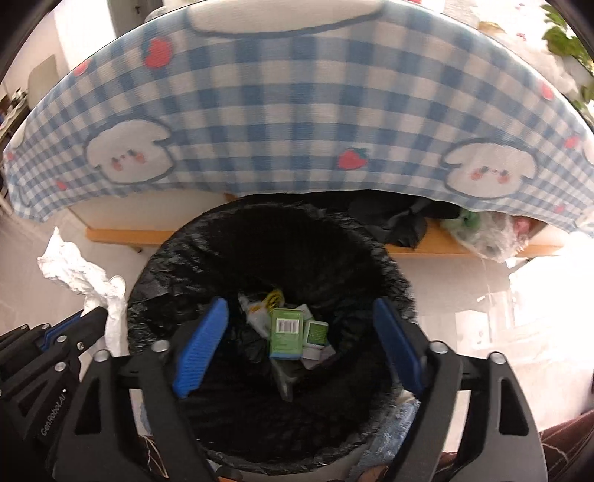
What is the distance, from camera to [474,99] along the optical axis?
0.10 m

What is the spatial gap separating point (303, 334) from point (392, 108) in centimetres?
35.4

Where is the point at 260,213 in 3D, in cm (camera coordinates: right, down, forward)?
(-4.6, -3.1, 24.5)

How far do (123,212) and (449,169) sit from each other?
1.435ft

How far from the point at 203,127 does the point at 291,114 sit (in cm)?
6.3

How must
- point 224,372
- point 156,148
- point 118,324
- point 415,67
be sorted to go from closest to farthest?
point 415,67 < point 156,148 < point 224,372 < point 118,324

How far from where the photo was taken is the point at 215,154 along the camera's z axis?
6.24 inches

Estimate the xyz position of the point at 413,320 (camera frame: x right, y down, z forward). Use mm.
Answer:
(99, 71, 178)

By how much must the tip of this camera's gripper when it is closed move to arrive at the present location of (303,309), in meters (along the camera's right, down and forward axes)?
(0.000, 0.085, 0.269)

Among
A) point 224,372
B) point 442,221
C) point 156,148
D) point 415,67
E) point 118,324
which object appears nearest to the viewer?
point 415,67

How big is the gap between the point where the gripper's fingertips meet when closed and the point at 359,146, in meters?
0.11

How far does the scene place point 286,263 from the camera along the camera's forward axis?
319 mm

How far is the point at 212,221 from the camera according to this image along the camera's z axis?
0.24m

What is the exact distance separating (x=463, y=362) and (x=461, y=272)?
53.9 centimetres

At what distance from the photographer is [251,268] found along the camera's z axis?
0.31m

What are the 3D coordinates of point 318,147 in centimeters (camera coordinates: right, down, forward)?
(1.1, -6.7, 15.4)

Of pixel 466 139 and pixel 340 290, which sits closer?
pixel 466 139

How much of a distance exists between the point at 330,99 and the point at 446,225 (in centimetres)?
30.4

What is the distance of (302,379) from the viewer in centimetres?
33.3

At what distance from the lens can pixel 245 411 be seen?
225 mm

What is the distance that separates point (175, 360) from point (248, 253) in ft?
0.72

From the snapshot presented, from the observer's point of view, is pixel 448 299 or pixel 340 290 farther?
pixel 448 299

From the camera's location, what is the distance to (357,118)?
13.0cm

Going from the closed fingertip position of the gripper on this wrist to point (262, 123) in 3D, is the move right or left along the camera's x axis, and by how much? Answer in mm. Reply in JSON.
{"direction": "left", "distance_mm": 28}

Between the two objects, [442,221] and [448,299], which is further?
[448,299]

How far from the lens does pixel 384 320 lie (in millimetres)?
101

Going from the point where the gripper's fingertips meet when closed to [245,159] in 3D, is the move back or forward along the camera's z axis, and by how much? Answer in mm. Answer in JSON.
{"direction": "forward", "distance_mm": 35}
